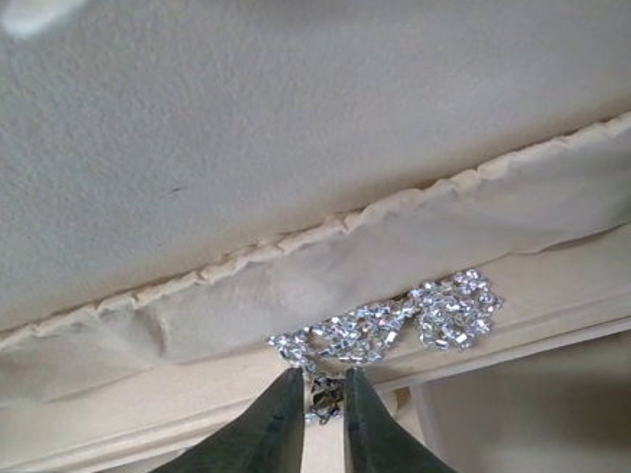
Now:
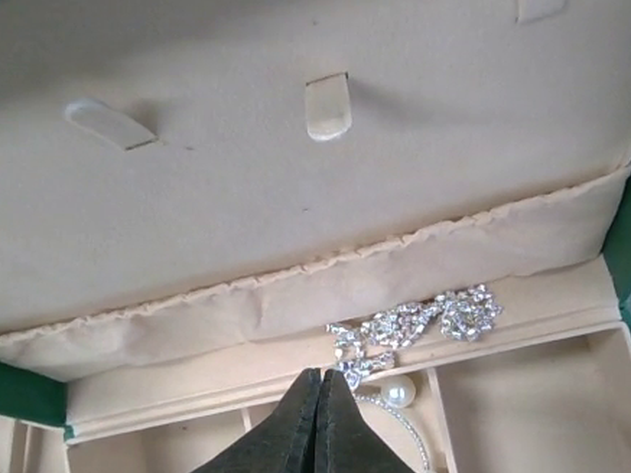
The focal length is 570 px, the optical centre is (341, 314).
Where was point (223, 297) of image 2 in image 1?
[94, 323]
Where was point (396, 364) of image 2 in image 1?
hidden
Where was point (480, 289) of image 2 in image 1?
[470, 275]
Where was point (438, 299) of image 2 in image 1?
[413, 294]
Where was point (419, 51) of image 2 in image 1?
out of view
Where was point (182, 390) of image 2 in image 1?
[89, 431]
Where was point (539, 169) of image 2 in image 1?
[555, 95]
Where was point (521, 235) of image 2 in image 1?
[528, 201]
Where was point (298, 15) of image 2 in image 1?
out of view
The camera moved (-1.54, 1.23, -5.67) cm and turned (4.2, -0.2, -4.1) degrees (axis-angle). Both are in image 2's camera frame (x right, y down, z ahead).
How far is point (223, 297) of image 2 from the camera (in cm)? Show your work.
Same point in image 1: (94, 323)
Lens distortion: small
With the camera's turn undone = (94, 323) rotated by (-4.2, 0.2, 4.1) degrees = (94, 347)
Parallax in x = 94 - 223 = -129 px
Pixels from centre = 94 - 341 = -247 px
Depth = (focal length * move right - pixels from centre * move ahead) / parallax = (570 * (-1.54) - (-247) * (-5.67)) / (-129) = (-877.8 - 1400.49) / (-129) = -2278.29 / (-129) = 17.7 cm
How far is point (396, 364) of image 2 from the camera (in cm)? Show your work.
Same point in image 1: hidden, so can't triangulate
Depth ≈ 21.2 cm
